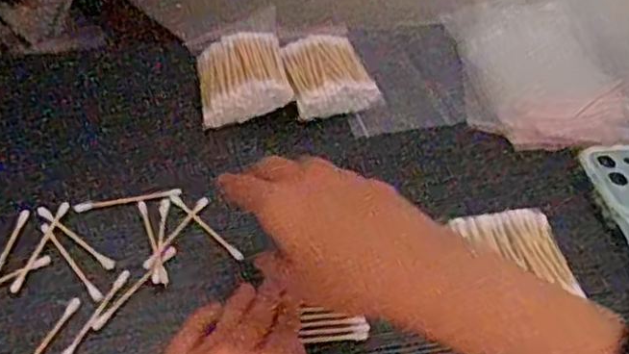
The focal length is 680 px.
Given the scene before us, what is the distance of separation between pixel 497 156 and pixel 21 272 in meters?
0.33

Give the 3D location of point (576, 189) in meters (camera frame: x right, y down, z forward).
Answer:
(0.181, 0.009, 0.481)

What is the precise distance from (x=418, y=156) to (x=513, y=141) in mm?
69

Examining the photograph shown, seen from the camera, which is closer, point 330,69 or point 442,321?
point 442,321

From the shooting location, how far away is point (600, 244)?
0.46 metres

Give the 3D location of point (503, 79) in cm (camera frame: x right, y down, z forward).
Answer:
(14.4, -7.5, 53.1)

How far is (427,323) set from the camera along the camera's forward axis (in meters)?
0.29

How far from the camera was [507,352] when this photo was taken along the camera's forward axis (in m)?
0.27

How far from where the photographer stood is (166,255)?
0.41m

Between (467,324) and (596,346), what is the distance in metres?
0.05

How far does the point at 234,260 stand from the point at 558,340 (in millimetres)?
214

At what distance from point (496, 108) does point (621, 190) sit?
0.11 meters

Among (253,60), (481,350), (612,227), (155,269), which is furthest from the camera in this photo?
(253,60)

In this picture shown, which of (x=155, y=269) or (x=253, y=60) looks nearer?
(x=155, y=269)

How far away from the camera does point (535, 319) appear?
0.898ft

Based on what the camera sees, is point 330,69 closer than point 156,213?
No

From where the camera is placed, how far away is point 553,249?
0.43 m

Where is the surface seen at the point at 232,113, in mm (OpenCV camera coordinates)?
(-60, -46, 494)

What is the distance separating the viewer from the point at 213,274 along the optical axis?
0.41 metres

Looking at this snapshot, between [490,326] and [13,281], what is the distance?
0.903 ft

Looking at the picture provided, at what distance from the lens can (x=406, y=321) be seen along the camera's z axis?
0.30 meters

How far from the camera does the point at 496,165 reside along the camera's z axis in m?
0.50

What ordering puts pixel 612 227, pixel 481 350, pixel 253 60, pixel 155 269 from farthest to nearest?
pixel 253 60, pixel 612 227, pixel 155 269, pixel 481 350
